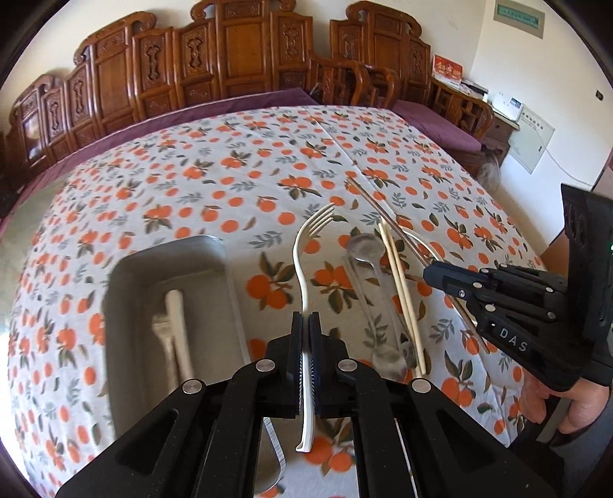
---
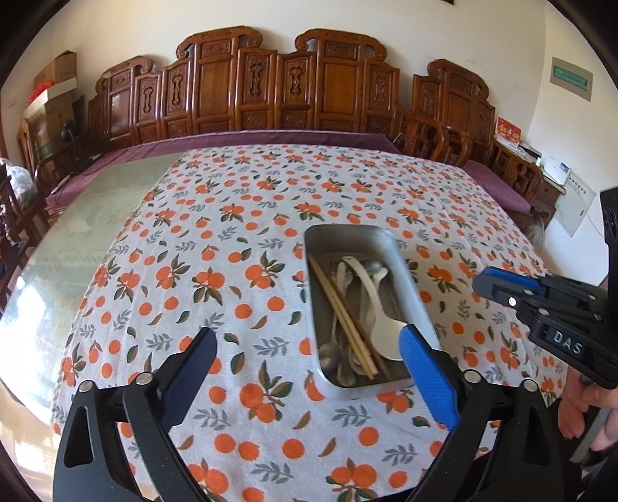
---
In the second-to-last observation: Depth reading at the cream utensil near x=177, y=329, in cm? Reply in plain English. About 17.8 centimetres from the camera.
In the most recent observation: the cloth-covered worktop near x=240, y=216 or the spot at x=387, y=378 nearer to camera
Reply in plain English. Closer: the spot at x=387, y=378
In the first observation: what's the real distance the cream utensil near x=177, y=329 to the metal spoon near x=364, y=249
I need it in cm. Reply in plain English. They're about 21.2 centimetres apart.
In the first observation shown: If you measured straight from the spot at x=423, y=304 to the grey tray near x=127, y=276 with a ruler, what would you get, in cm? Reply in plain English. Straight line: 30.9 centimetres.
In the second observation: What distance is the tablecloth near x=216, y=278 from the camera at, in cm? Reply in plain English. Depth: 30.6 centimetres.
